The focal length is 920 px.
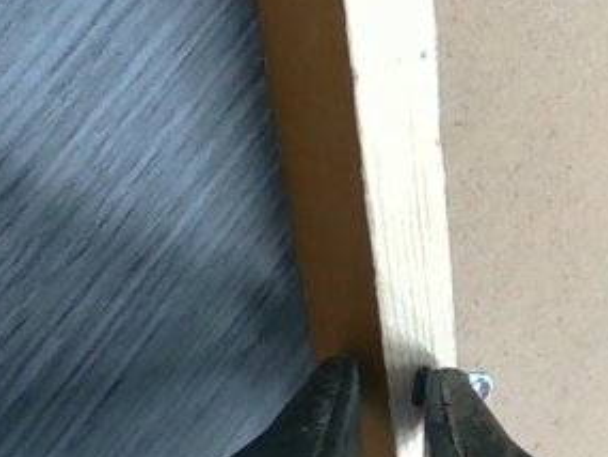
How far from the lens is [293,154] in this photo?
0.438ft

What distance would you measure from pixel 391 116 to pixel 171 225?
34 mm

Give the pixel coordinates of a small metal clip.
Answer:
(478, 383)

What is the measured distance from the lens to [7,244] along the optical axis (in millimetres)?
117

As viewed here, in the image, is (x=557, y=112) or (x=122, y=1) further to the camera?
(x=557, y=112)

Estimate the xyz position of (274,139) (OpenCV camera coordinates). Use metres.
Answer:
(-0.004, -0.013, 0.136)

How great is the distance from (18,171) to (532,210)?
9.2 cm

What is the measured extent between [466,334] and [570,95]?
47 mm

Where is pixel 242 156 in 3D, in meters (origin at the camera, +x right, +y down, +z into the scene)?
(-0.008, -0.010, 0.133)

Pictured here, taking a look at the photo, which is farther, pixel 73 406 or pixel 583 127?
pixel 583 127

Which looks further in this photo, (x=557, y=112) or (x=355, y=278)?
(x=557, y=112)

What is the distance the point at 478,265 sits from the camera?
0.535 feet

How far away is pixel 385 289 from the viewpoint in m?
0.131

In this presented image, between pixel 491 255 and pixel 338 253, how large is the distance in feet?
0.135

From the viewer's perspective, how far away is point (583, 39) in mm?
159

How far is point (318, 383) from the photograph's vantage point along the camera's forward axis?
13.0 centimetres

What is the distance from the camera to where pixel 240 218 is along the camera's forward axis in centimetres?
13.7

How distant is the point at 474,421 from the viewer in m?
0.110
